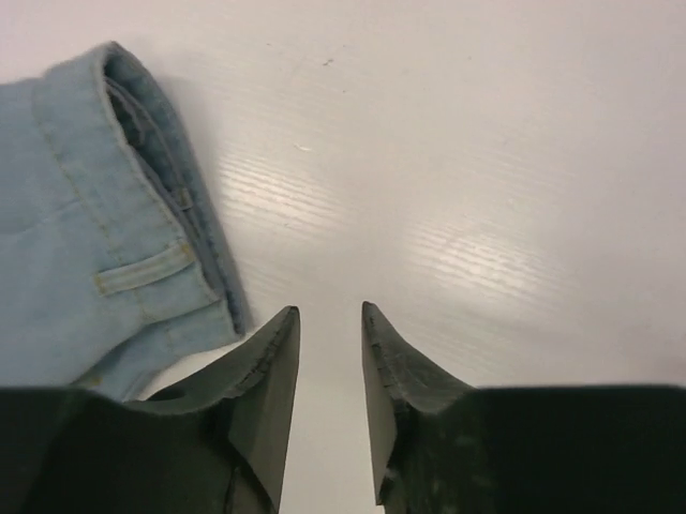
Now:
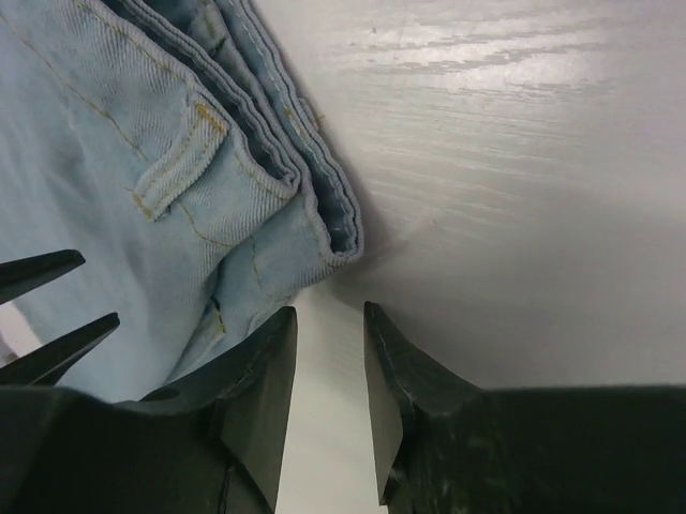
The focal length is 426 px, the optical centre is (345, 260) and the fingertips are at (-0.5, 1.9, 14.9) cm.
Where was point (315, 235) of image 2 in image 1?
[225, 322]
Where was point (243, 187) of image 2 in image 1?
[191, 291]
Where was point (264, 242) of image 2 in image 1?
[177, 323]
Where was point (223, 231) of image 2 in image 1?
[164, 312]
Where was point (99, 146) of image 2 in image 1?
[75, 240]
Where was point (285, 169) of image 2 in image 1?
[215, 285]
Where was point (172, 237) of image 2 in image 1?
[113, 309]
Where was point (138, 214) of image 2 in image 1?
[91, 290]
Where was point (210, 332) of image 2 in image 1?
[85, 384]
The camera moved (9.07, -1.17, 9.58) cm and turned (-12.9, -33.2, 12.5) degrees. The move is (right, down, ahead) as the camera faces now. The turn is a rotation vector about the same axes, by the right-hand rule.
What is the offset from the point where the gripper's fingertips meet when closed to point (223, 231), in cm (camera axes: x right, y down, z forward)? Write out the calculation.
In image 1: (164, 312)
Lens distortion: small
Corrected for the turn = (164, 312) rotated by (12.9, 33.2, -12.5) degrees = (425, 222)
Parallax in x = 425 - 223 = 202 px
Pixels from centre = 425 - 345 = 80 px
Depth = (focal length × move right - pixels from centre × move ahead) / parallax = (426 × 9.07 - 80 × 9.58) / 202 = (3863.82 - 766.4) / 202 = 3097.42 / 202 = 15.3 cm
Right of the camera = (x - centre x) × depth / focal length = (223 - 345) × 15.3 / 426 = -4.4 cm
Down from the camera = (y - centre y) × depth / focal length = (231 - 260) × 15.3 / 426 = -1.0 cm
Offset = (right, down, depth) - fingertips = (-4.4, -1.0, 15.3) - (-0.5, 1.9, 14.9) = (-3.9, -2.9, 0.4) cm
Between the fingers? no
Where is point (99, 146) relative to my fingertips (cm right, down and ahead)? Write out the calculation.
In image 1: (75, 240)
Lens distortion: small
Corrected for the turn = (75, 240) rotated by (12.9, 33.2, -12.5) degrees = (340, 177)
Parallax in x = 340 - 99 = 241 px
Pixels from centre = 340 - 345 = -5 px
Depth = (focal length × move right - pixels from centre × move ahead) / parallax = (426 × 9.07 - (-5) × 9.58) / 241 = (3863.82 - (-47.9)) / 241 = 3911.72 / 241 = 16.2 cm
Right of the camera ≈ -9.5 cm
Down from the camera ≈ -4.4 cm
Offset = (right, down, depth) - fingertips = (-9.5, -4.4, 16.2) - (-0.5, 1.9, 14.9) = (-9.0, -6.3, 1.3) cm
Between the fingers? no
